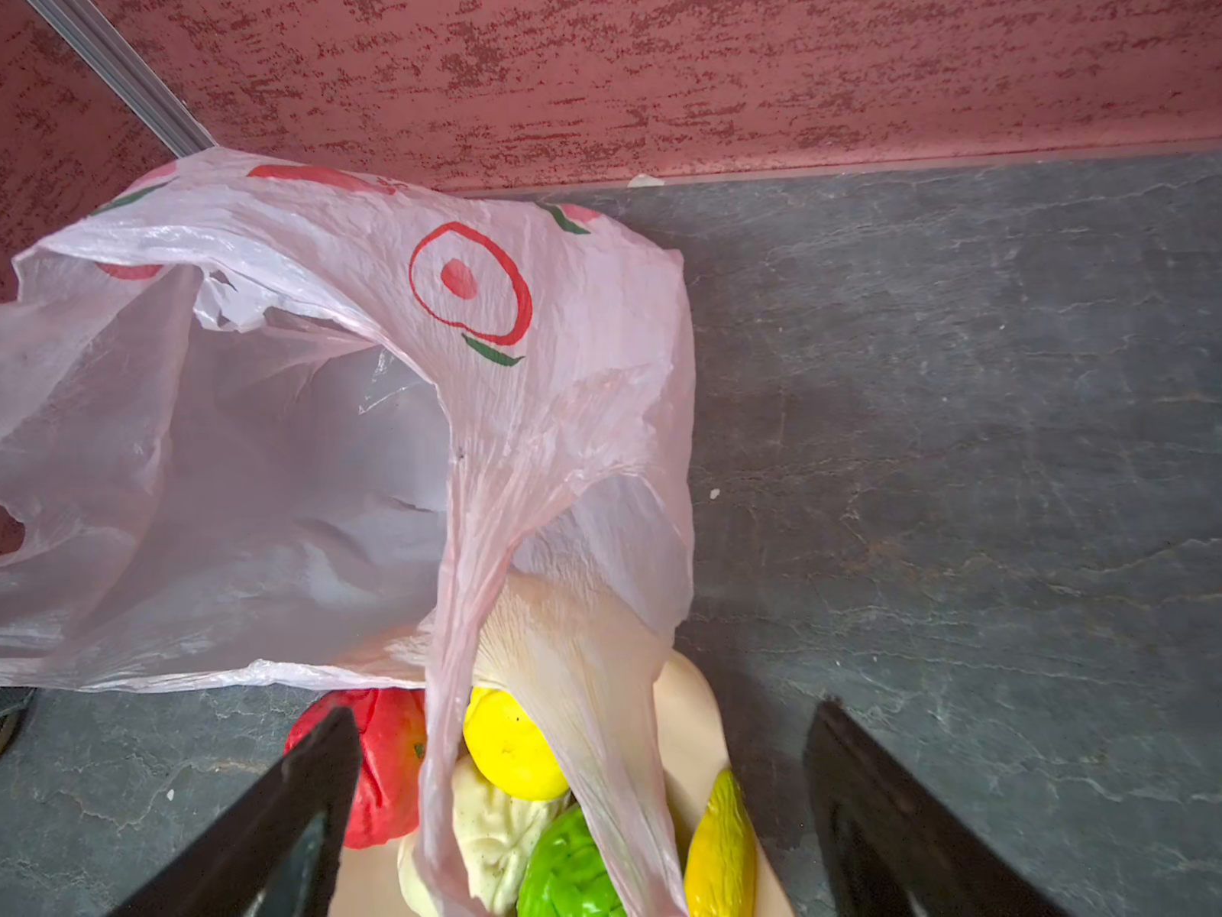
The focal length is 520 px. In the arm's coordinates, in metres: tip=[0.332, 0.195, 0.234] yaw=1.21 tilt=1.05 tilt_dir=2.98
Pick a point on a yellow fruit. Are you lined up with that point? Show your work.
Yellow fruit: pixel (723, 845)
Where the gripper would land if it went straight down: (688, 763)
Offset right in the picture: about 0.012 m
Offset up in the picture: about -0.026 m
Picture right, in the arm's axes = (cos(yaw), sin(yaw)) = (cos(1.21), sin(1.21)) = (0.353, 0.936)
Picture up, in the arm's axes = (-sin(yaw), cos(yaw)) = (-0.936, 0.353)
Move = offset right * picture right + offset up * picture up = 0.012 * (0.353, 0.936) + (-0.026) * (-0.936, 0.353) = (0.029, 0.002) m
New position = tip + move = (0.332, 0.195) + (0.029, 0.002) = (0.361, 0.197) m
Distance to move = sqrt(0.029^2 + 0.002^2) = 0.029 m
Lined up (within 0.02 m)? 0.029 >= 0.02, so no
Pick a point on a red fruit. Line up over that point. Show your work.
Red fruit: pixel (387, 708)
Where the gripper would land if it went straight down: (688, 763)
Offset right in the picture: about -0.130 m
Offset up in the picture: about 0.022 m
Picture right, in the arm's axes = (cos(yaw), sin(yaw)) = (cos(1.21), sin(1.21)) = (0.353, 0.936)
Picture up, in the arm's axes = (-sin(yaw), cos(yaw)) = (-0.936, 0.353)
Move = offset right * picture right + offset up * picture up = -0.130 * (0.353, 0.936) + 0.022 * (-0.936, 0.353) = (-0.066, -0.114) m
New position = tip + move = (0.332, 0.195) + (-0.066, -0.114) = (0.266, 0.081) m
Distance to move = sqrt((-0.066)^2 + (-0.114)^2) = 0.132 m
Lined up already (within 0.02 m)? 0.132 >= 0.02, so no
